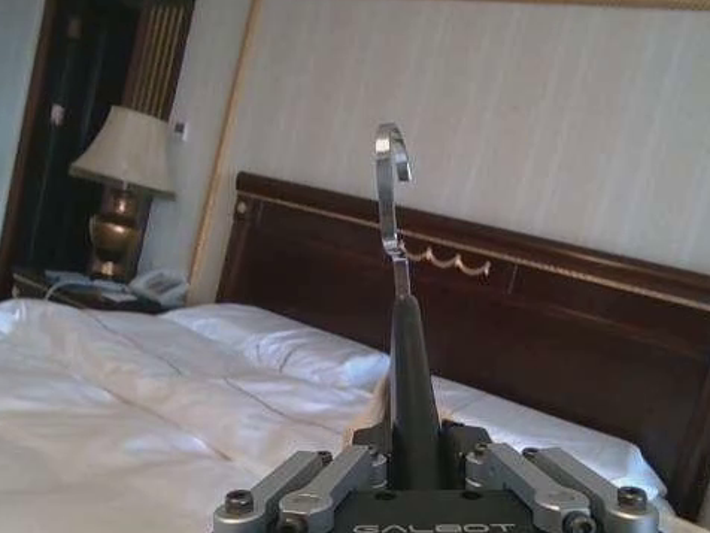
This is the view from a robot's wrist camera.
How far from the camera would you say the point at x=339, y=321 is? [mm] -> about 2235mm
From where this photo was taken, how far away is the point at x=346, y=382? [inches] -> about 69.4in
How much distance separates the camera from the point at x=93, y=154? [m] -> about 2.525m
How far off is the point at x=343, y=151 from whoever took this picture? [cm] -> about 234.5cm
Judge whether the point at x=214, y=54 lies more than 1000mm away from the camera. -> yes
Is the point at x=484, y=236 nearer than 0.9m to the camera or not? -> no
